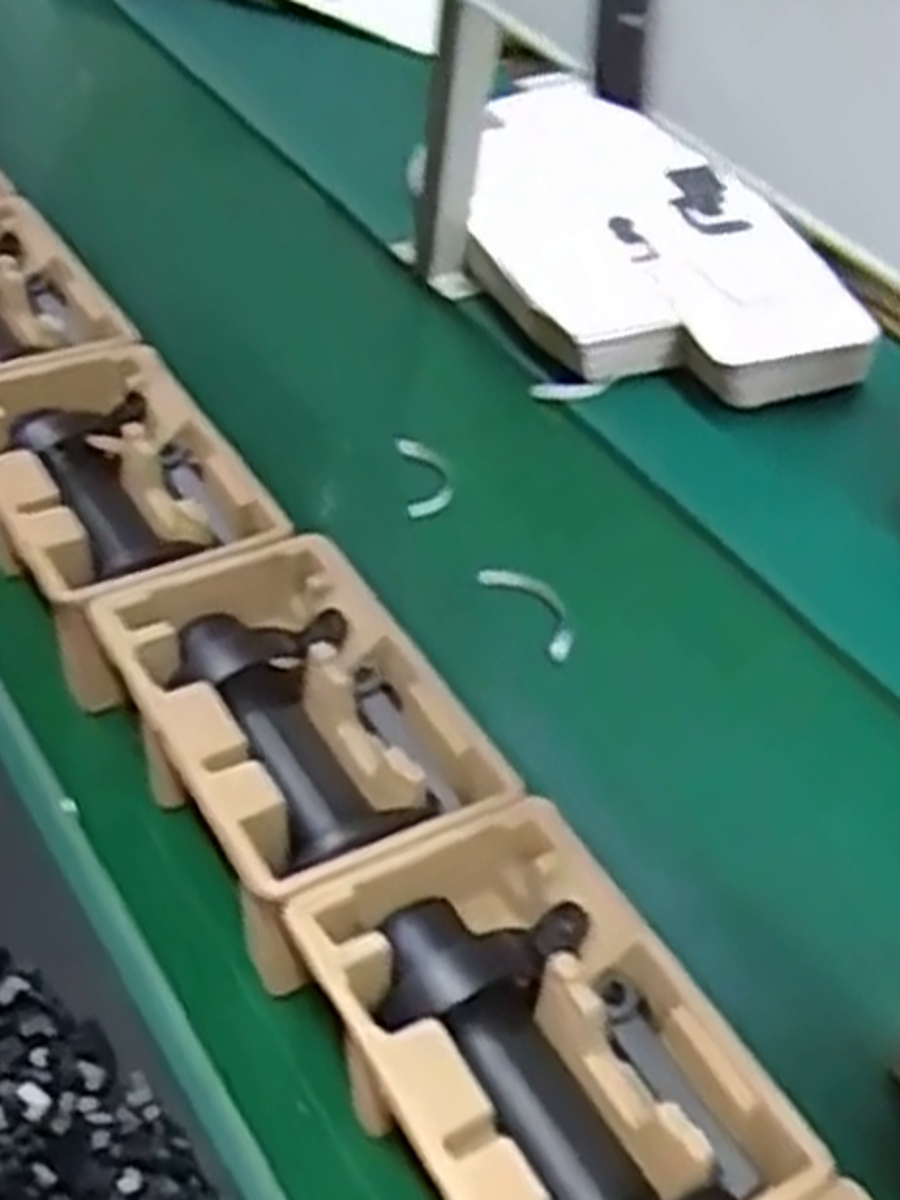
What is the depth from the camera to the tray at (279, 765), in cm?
80.0
